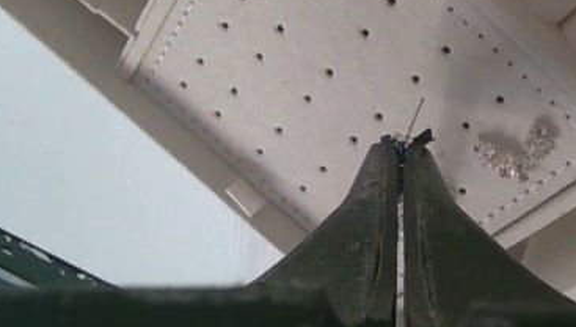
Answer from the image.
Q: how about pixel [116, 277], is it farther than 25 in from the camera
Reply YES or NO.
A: NO.
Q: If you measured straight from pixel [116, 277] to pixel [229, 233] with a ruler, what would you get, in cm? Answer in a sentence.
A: The real-world distance between pixel [116, 277] and pixel [229, 233] is approximately 13 cm.
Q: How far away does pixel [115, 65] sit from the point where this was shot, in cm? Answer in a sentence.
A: The distance between the lens and pixel [115, 65] is 20 cm.
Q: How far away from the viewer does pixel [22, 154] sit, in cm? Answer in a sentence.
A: Measured from the camera, pixel [22, 154] is 44 cm away.
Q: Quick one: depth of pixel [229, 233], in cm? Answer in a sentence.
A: Pixel [229, 233] sits 38 cm from the camera.
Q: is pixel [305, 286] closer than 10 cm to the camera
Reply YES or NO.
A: YES.
